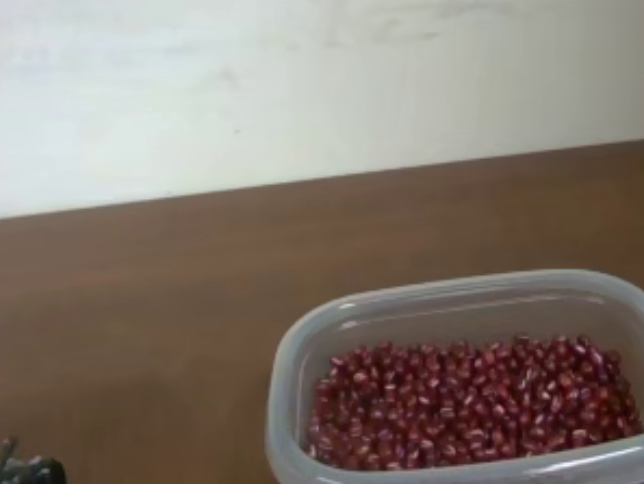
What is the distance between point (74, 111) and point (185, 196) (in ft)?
0.364

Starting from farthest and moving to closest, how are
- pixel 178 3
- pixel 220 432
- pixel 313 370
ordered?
1. pixel 178 3
2. pixel 220 432
3. pixel 313 370

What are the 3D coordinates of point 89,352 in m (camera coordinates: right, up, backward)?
(-0.138, -0.067, -0.448)

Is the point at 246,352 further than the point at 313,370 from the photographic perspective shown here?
Yes

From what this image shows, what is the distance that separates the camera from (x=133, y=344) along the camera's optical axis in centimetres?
45.0

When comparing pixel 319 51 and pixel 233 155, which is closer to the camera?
pixel 319 51

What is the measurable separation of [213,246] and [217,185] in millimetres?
104

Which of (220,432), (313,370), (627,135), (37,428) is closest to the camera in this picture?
(313,370)

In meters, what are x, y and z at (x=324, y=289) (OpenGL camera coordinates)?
(0.003, -0.032, -0.471)

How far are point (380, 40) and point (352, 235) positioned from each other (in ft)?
0.550

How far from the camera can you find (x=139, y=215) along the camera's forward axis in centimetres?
61.7

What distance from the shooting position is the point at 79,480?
1.160ft

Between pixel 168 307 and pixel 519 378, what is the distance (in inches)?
10.28

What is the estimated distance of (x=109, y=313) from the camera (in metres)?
0.485

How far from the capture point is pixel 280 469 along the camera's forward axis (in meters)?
0.241

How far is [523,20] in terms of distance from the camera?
0.562 metres

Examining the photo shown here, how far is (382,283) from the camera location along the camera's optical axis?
0.465 metres

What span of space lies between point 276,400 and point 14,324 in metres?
0.290

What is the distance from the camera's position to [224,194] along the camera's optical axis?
0.633 m

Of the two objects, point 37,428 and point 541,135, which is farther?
point 541,135

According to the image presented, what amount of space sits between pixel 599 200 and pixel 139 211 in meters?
0.381

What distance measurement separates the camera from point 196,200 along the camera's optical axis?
0.627 metres

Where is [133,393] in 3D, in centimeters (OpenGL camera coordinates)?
(-10.2, -8.4, -40.6)
